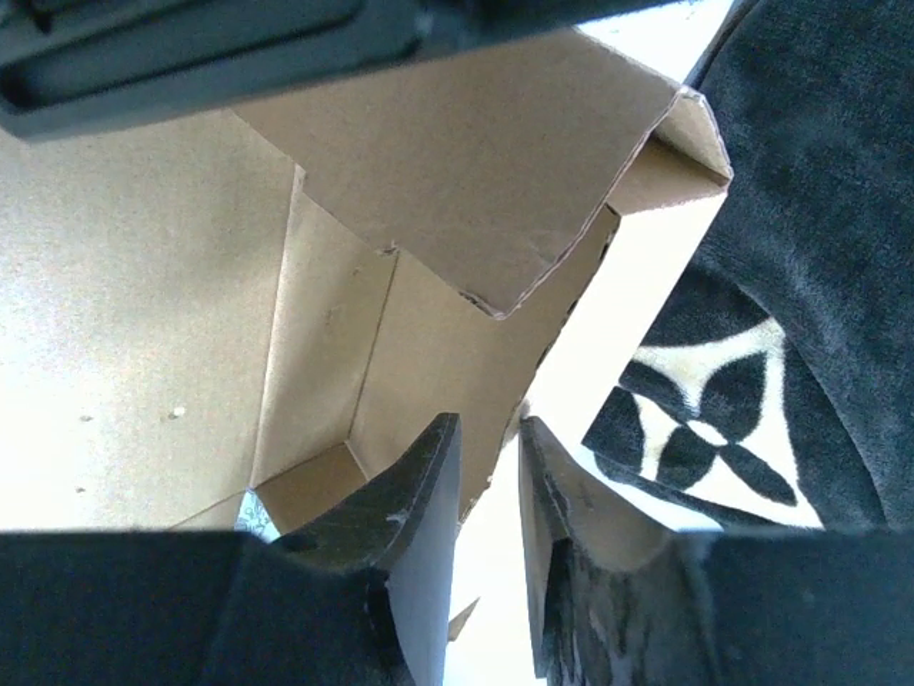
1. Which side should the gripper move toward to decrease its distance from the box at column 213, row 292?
left
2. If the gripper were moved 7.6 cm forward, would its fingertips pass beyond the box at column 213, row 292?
yes
